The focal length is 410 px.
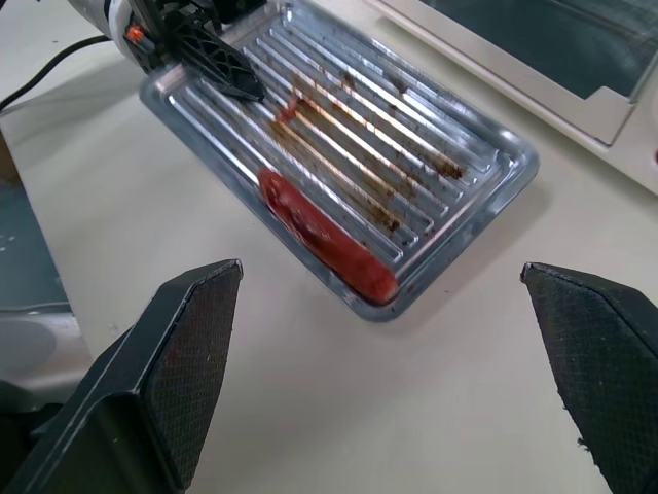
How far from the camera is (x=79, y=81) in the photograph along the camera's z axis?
0.369m

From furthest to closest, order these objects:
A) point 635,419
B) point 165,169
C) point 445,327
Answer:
1. point 165,169
2. point 445,327
3. point 635,419

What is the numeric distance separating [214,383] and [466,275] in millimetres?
179

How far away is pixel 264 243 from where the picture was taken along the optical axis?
0.816ft

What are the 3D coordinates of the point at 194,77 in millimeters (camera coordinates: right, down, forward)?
(-98, -129, 308)

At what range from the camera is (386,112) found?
11.52 inches

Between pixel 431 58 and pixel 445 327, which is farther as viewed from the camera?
pixel 431 58

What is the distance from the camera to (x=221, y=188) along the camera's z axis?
0.275m

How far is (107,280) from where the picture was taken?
9.92 inches

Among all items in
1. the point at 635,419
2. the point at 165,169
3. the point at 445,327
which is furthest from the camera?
the point at 165,169

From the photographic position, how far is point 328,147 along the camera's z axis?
11.12 inches

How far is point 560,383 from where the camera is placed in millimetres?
84

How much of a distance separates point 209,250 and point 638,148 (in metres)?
0.244

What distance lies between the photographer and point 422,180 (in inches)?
10.43

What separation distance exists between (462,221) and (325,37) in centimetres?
19.3

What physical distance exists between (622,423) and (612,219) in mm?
216

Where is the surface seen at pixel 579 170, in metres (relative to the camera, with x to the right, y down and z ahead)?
(0.165, -0.049, 0.258)

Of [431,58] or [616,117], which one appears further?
[431,58]

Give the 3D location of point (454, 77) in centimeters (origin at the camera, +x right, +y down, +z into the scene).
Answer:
(10.0, -12.9, 30.8)

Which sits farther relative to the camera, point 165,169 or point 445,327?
point 165,169

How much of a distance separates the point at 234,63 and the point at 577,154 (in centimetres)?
23.9

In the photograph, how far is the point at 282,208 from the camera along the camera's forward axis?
0.811 ft

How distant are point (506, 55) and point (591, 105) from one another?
6.4 cm
